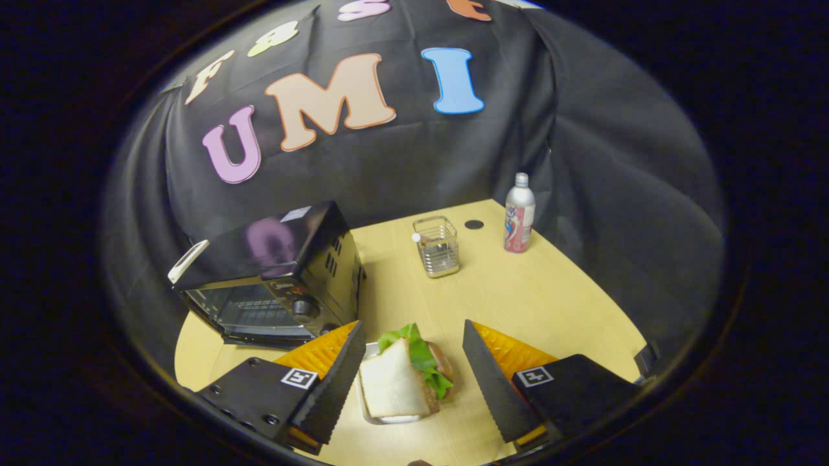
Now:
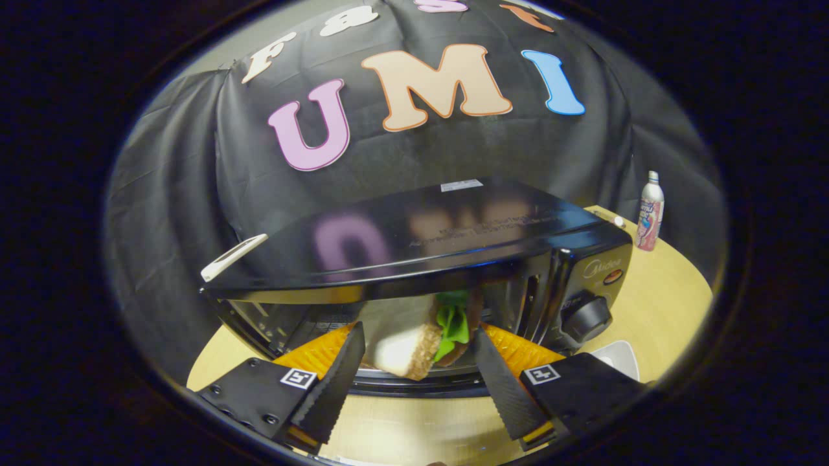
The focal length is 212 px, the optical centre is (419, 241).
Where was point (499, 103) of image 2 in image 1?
[382, 112]
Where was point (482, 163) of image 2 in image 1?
[367, 170]
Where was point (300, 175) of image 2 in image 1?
[230, 187]
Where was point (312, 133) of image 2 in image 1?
[234, 152]
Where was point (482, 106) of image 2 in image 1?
[364, 118]
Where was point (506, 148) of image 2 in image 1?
[387, 154]
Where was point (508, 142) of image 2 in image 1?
[389, 149]
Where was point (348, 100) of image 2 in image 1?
[258, 123]
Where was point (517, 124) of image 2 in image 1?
[400, 130]
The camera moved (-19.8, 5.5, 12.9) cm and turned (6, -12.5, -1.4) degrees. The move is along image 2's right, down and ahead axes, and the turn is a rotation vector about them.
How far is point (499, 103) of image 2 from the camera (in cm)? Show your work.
In image 1: (382, 112)
Lens distortion: too large to triangulate
Depth by eye ≈ 42.7 cm
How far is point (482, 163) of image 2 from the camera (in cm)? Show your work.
In image 1: (367, 170)
Lens distortion: too large to triangulate
Depth by eye ≈ 52.9 cm
